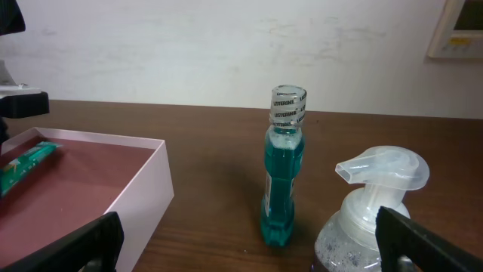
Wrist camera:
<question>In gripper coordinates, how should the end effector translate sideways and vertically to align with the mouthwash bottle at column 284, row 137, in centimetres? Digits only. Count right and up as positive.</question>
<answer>3.9, -2.0</answer>
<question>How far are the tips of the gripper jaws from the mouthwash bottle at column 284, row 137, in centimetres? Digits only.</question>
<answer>13.2</answer>
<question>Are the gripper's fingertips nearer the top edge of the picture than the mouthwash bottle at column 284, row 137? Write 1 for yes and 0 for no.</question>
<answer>0</answer>
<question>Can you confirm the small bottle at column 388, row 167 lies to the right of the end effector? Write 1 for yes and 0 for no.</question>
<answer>1</answer>
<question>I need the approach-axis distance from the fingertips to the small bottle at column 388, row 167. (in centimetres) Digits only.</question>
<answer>4.7</answer>
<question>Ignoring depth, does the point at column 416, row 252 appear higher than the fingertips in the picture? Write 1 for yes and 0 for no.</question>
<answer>0</answer>
